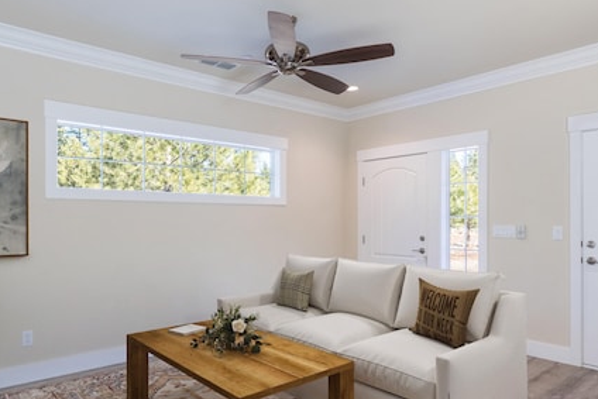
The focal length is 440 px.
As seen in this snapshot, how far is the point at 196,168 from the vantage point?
435 cm

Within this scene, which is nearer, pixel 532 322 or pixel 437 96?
pixel 532 322

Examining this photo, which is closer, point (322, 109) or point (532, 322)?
point (532, 322)

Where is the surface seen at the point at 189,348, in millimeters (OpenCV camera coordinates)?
(-656, 896, 2542)

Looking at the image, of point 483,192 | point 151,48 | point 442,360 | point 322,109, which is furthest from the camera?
point 322,109

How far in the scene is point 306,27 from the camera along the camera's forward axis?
3.26 meters

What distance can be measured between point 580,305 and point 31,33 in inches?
193

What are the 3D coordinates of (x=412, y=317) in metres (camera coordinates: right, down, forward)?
(0.79, 0.83, 3.04)

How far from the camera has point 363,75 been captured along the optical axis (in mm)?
4368

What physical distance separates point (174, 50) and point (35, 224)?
1.79 m

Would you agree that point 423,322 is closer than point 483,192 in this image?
Yes

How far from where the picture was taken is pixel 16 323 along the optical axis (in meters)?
3.17

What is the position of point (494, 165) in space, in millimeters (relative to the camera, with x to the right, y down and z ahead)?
(1882, -318, 4348)

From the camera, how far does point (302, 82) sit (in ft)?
14.8

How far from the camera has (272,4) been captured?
9.68ft

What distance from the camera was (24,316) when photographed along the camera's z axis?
10.5 feet

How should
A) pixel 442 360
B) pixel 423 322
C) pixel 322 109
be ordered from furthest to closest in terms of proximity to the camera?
1. pixel 322 109
2. pixel 423 322
3. pixel 442 360

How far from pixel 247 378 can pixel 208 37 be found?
2549mm

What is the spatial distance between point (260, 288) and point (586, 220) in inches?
122

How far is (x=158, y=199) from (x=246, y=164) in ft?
3.73

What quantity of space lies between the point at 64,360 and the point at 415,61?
3897 millimetres

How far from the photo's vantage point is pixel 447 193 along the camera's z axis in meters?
4.72

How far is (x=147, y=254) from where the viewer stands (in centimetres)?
388
